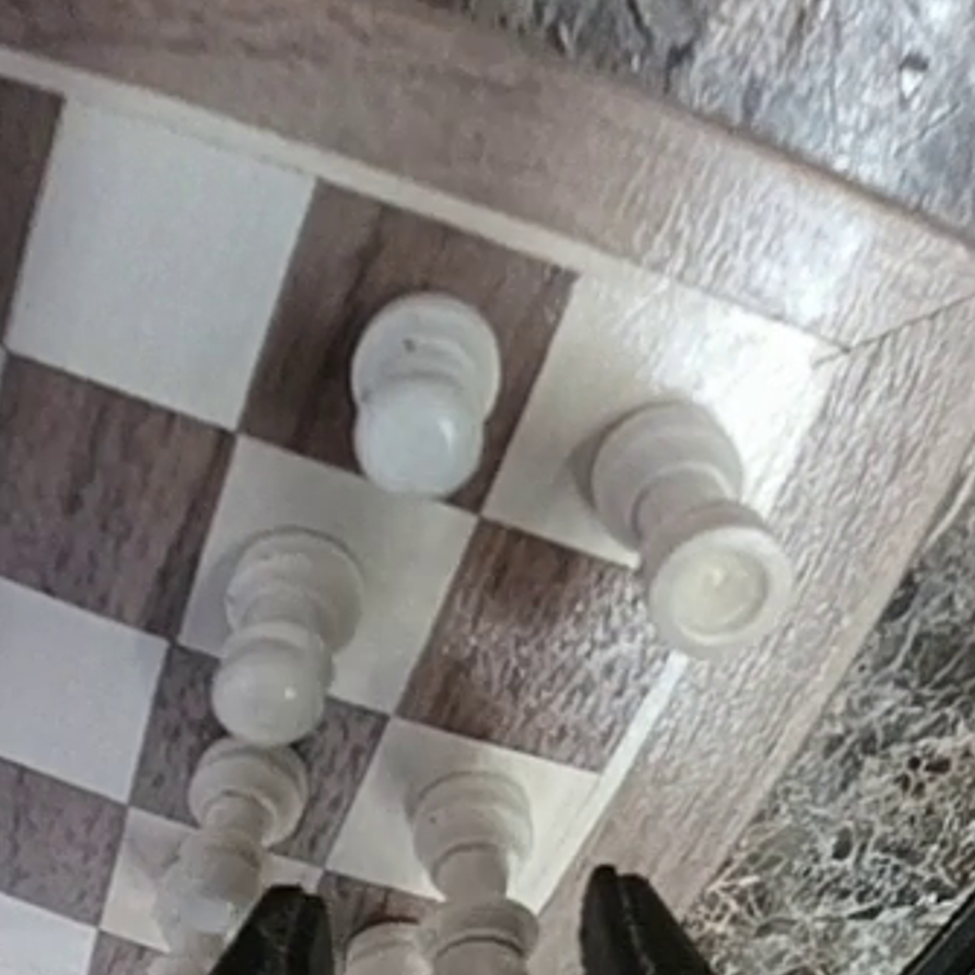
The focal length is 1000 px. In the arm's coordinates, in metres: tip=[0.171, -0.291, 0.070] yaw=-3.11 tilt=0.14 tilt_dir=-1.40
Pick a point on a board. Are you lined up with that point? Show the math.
Board: at (257, 21)
Going straight down, the gripper lands at: (461, 736)
Offset right in the picture ≈ -0.019 m
Offset up in the picture ≈ 0.089 m
Picture right, in the arm's axes = (cos(yaw), sin(yaw)) = (cos(-3.11), sin(-3.11)) = (-1.000, -0.032)
Picture up, in the arm's axes = (-sin(yaw), cos(yaw)) = (0.032, -1.000)
Move = offset right * picture right + offset up * picture up = -0.019 * (-1.000, -0.032) + 0.089 * (0.032, -1.000) = (0.022, -0.088) m
Target = tip + move = (0.171, -0.291) + (0.022, -0.088) = (0.193, -0.379) m
Length of the move = sqrt(0.022^2 + (-0.088)^2) = 0.091 m
Lined up (within 0.02 m)? 0.091 >= 0.02, so no
